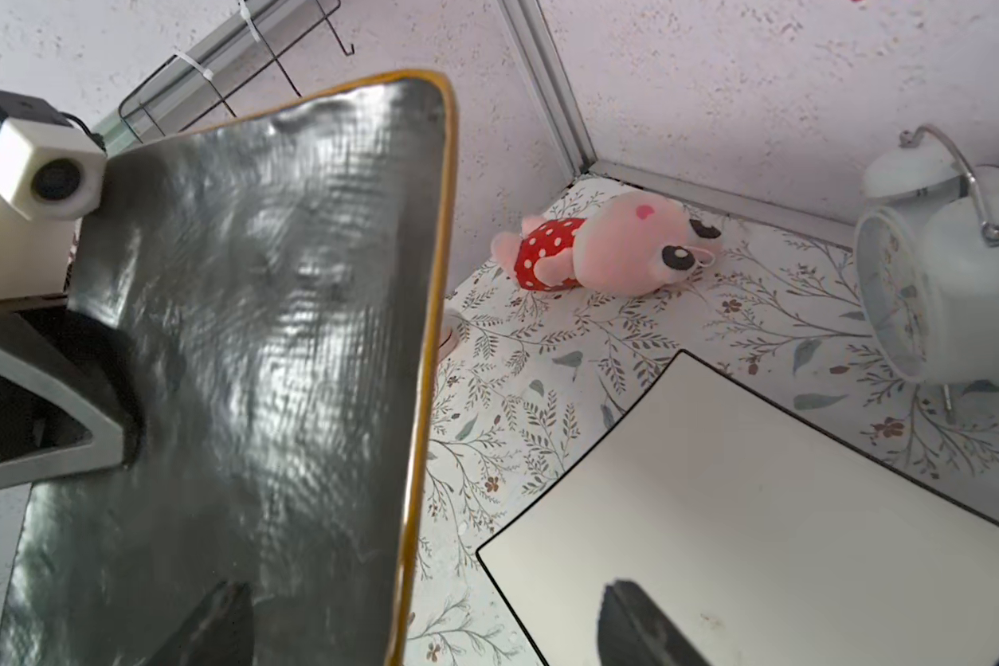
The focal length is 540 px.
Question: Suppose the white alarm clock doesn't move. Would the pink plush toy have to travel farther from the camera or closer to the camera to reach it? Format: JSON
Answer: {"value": "closer"}

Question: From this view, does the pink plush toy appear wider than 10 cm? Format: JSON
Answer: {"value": false}

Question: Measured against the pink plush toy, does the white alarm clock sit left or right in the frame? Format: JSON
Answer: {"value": "right"}

